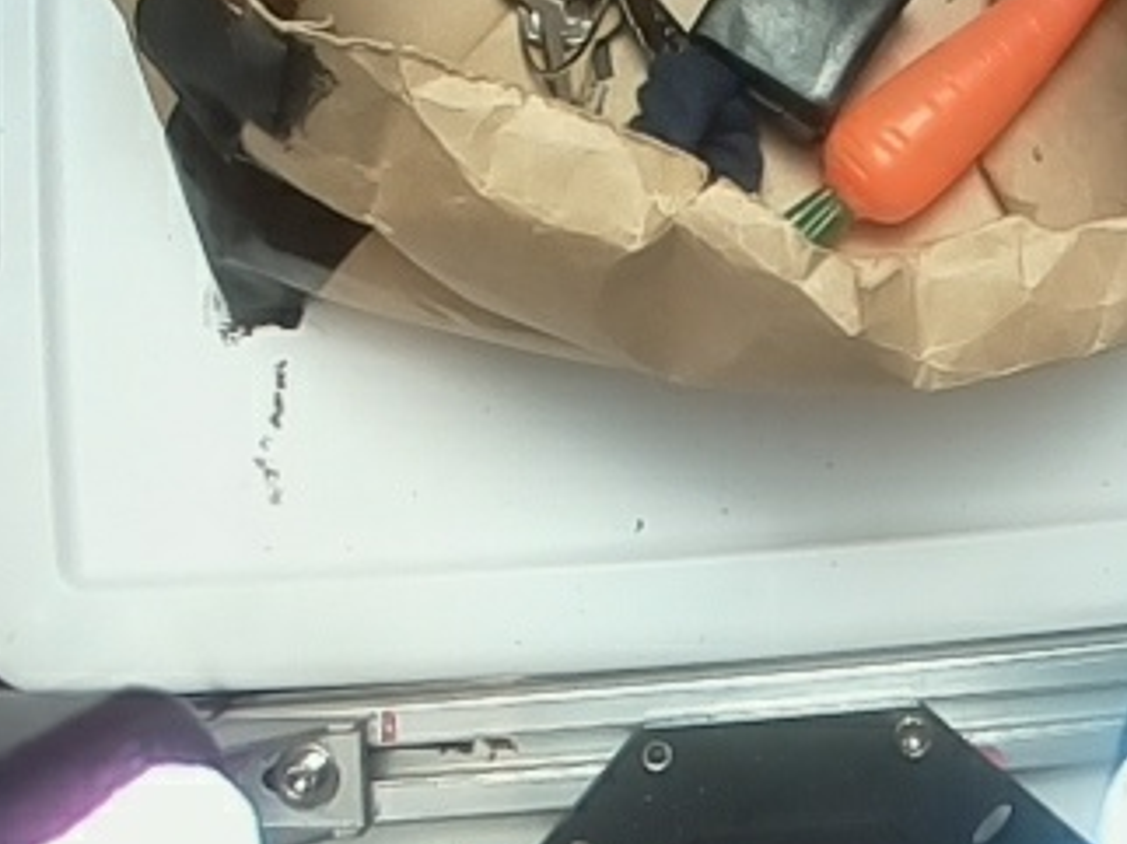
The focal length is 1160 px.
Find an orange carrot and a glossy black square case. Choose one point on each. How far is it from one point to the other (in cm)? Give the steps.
Orange carrot: pixel (978, 89), depth ~ 27.7 cm
Glossy black square case: pixel (803, 1), depth ~ 28.1 cm
Offset in the image plane ~ 4.7 cm
Depth offset = 28.1 - 27.7 = 0.4 cm
Total distance = sqrt(offset in the image plane**2 + depth offset**2) = sqrt(4.7**2 + 0.4**2) = 4.7 cm
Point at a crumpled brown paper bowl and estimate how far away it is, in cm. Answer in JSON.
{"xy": [600, 250], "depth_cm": 18.9}
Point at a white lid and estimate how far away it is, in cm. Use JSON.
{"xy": [736, 509], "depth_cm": 29.9}
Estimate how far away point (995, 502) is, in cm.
29.7
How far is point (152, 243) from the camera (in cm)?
31.2
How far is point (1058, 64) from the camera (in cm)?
29.0
